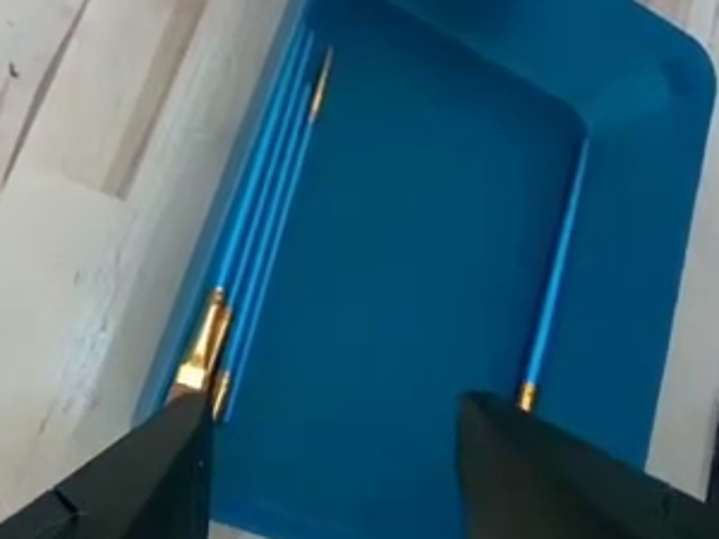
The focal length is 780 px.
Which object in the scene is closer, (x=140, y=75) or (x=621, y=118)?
(x=140, y=75)

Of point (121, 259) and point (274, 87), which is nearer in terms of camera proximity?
point (274, 87)

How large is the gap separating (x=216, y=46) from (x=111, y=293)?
0.377ft

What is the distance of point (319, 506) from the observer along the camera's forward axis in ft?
1.024

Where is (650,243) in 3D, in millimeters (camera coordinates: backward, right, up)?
(-346, 122, 11)

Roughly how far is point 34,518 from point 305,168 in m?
0.276

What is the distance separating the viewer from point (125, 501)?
6.9 centimetres

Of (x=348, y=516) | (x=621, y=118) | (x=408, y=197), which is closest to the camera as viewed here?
(x=348, y=516)

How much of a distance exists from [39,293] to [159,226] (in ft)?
0.175

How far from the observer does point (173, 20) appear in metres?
0.319

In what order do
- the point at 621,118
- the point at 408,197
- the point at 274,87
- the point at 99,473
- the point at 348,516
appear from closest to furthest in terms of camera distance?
the point at 99,473 → the point at 274,87 → the point at 348,516 → the point at 408,197 → the point at 621,118

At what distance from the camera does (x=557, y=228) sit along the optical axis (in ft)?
1.280

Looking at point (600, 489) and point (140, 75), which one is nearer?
point (600, 489)

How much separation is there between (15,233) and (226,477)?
12.3cm

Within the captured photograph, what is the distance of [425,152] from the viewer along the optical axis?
1.192ft

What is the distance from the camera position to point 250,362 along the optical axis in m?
0.308

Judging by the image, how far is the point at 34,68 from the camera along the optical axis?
0.289 metres

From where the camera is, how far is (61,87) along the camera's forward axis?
0.292 meters

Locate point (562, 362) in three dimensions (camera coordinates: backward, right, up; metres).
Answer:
(-0.360, 0.089, -0.042)

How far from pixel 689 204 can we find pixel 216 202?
19.5 cm

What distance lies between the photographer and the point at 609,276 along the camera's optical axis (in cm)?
35.8

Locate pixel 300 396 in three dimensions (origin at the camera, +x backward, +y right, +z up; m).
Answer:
(-0.316, -0.025, -0.052)

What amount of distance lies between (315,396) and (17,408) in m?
0.117
